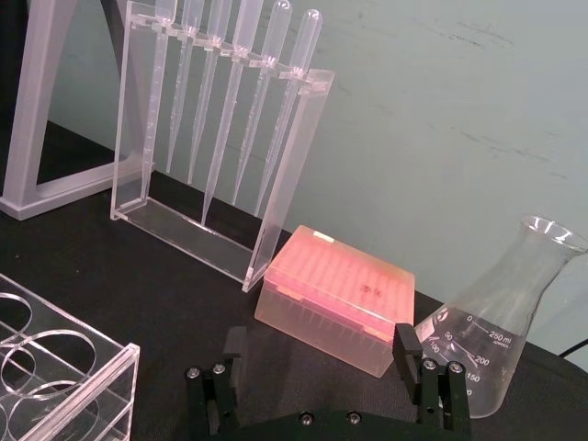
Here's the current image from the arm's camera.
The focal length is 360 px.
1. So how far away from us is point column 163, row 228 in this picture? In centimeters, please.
~35.6 cm
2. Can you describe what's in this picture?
A robot gripper faces a dark table holding a clear rack of plastic droppers, a pink lidded box, a conical flask and another clear rack with round holes.
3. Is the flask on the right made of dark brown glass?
No, the flask on the right is clear.
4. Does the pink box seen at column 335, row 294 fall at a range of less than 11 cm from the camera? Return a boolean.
False
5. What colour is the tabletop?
Black
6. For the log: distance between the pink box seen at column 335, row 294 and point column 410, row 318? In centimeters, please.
~5.7 cm
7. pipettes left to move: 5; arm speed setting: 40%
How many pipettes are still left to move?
5 pipettes
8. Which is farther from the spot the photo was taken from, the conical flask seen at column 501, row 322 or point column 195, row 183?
Point column 195, row 183
